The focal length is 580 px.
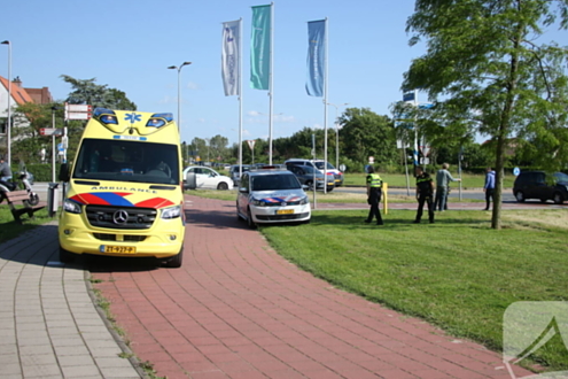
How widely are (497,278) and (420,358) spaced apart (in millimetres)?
3973

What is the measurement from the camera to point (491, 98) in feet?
50.8

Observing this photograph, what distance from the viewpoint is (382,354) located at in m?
5.68

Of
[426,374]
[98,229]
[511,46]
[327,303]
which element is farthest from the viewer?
[511,46]

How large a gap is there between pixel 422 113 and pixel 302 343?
1208cm

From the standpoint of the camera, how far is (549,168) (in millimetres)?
16042

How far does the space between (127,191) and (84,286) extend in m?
1.81

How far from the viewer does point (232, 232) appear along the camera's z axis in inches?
626

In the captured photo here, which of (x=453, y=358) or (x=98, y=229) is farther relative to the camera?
(x=98, y=229)

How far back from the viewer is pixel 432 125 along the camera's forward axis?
16.3 metres

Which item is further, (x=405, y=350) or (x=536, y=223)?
(x=536, y=223)

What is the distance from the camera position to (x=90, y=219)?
30.2ft

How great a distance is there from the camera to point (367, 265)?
10.3 metres

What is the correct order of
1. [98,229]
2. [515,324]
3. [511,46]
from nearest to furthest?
1. [515,324]
2. [98,229]
3. [511,46]

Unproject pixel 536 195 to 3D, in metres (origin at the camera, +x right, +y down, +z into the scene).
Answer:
(13.85, 0.33, 32.19)

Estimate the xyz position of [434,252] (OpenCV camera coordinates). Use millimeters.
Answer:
(2994, 1240, 11729)

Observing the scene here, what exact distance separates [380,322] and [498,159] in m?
11.2

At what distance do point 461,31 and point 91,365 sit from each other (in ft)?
43.9

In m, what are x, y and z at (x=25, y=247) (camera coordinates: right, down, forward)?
(-5.08, 1.14, 11.54)

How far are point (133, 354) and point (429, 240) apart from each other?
31.1ft

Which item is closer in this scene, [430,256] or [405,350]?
[405,350]

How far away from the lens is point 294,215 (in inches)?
663

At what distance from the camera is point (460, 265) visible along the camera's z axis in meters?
10.1
